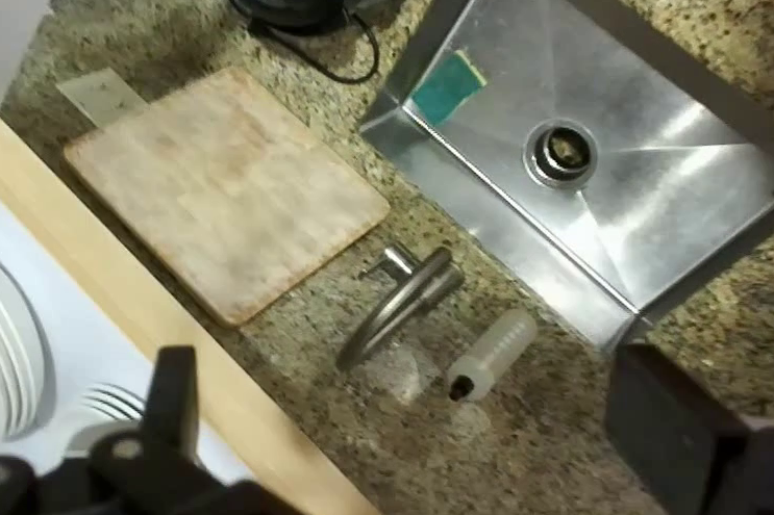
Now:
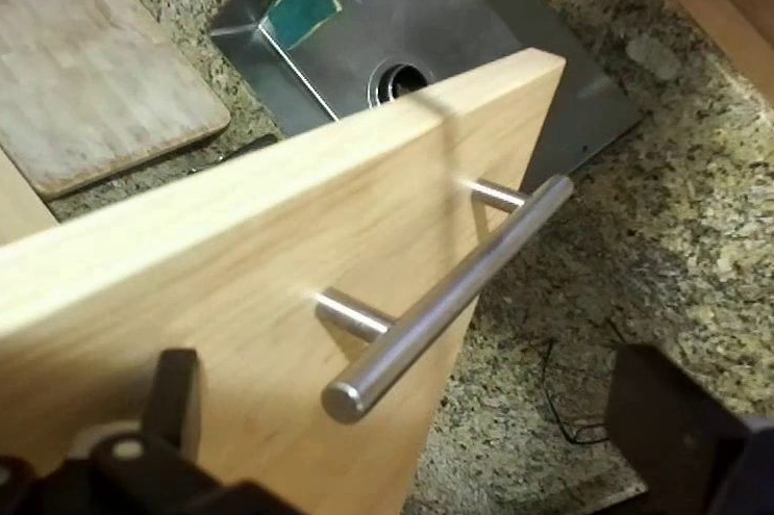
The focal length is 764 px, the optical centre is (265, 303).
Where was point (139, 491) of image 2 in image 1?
on the gripper
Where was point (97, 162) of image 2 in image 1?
[276, 283]
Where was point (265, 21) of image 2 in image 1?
[409, 103]
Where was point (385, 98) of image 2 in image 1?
[544, 162]
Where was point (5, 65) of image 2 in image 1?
[183, 206]
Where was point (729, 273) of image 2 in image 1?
out of view
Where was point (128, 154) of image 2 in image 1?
[302, 268]
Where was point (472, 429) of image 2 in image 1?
hidden
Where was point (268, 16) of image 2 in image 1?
[411, 98]
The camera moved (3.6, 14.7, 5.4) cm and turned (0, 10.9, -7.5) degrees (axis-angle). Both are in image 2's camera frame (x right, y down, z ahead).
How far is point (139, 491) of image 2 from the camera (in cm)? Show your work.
Same point in image 1: it moves with the camera, so can't triangulate
Estimated depth ~ 10.4 cm
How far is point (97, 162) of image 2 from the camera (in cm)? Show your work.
Same point in image 1: (276, 283)
Lens distortion: small
Without the rotation = (276, 283) rotated by (0, -10.9, 7.5) degrees = (132, 275)
Disparity in y = 275 - 162 = 113 px
Pixels from centre = 275 - 303 = -28 px
Depth = (focal length * move down - pixels from centre * move ahead) / disparity = (764 * 14.7 - (-28) * 5.4) / 113 = (11230.8 - (-151.2)) / 113 = 11382 / 113 = 100.7 cm
